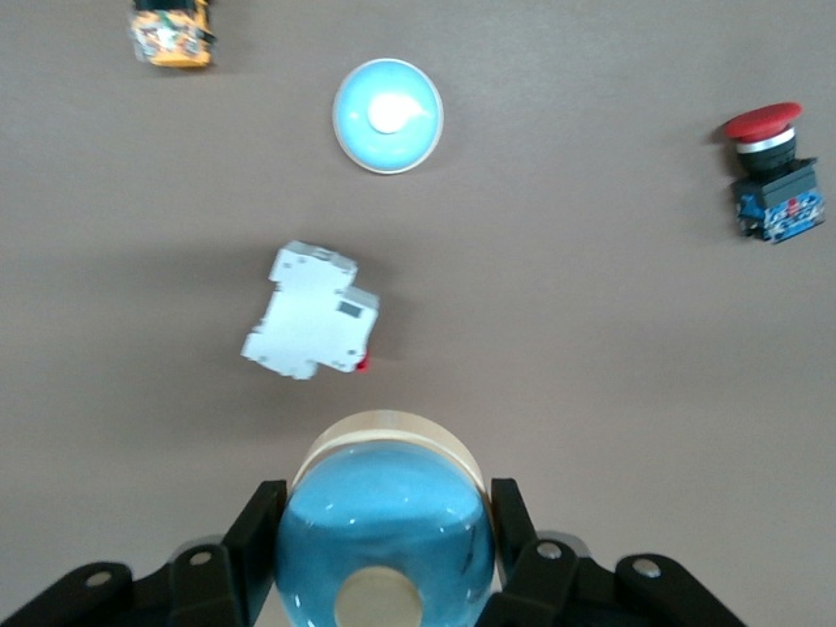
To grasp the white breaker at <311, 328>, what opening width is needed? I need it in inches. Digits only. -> 2.5
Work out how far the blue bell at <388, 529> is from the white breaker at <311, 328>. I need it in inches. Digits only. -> 8.0
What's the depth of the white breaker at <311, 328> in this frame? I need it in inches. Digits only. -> 12.1
